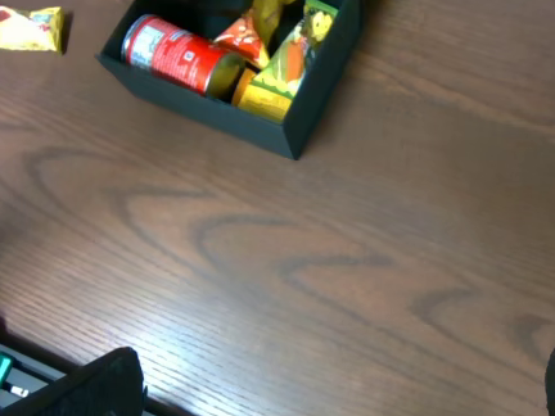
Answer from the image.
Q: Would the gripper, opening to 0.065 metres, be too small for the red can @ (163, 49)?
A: nope
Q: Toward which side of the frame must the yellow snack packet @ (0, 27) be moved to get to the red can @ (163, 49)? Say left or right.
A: right
